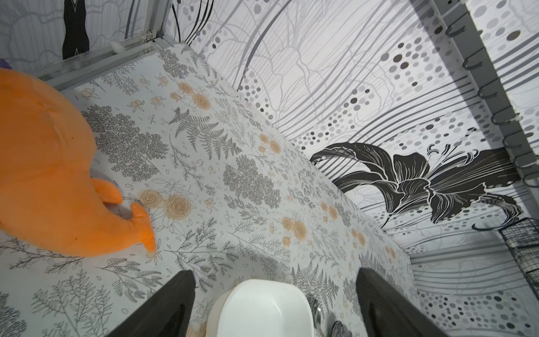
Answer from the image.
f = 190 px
Q1. Test item: indicate whether the orange plush toy at column 55, row 213 is located left or right of the gripper.
A1. left

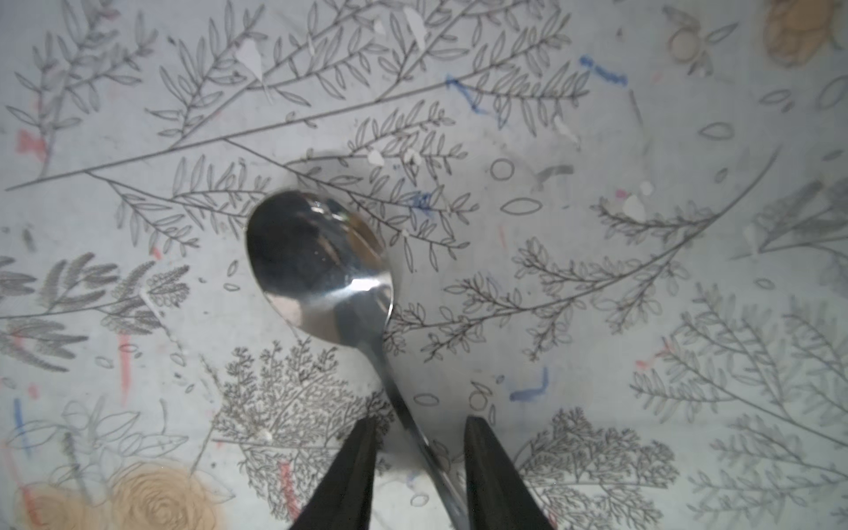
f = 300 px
Q2. Test item: indicate whether the steel spoon at column 313, row 289 is located left or right of the gripper.
A2. left

